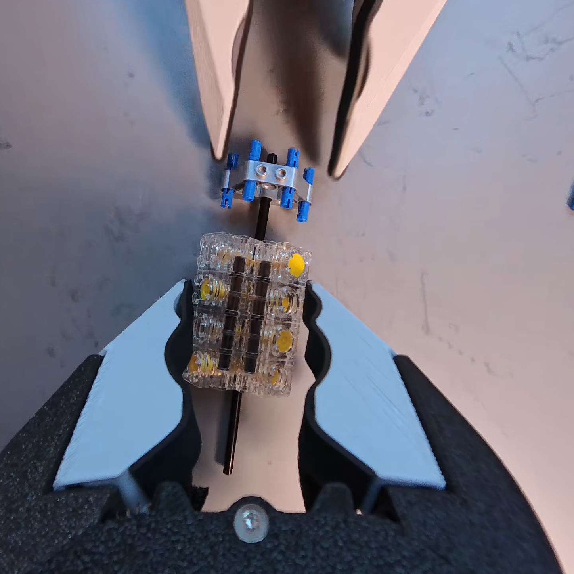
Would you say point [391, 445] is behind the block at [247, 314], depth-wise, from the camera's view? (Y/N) N.
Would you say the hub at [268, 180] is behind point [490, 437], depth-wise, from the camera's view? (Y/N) N.
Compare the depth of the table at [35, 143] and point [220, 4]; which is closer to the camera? point [220, 4]
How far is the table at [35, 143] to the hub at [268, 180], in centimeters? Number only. 11.4
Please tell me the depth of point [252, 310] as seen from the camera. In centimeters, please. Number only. 13.5
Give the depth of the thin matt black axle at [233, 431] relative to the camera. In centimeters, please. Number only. 14.3
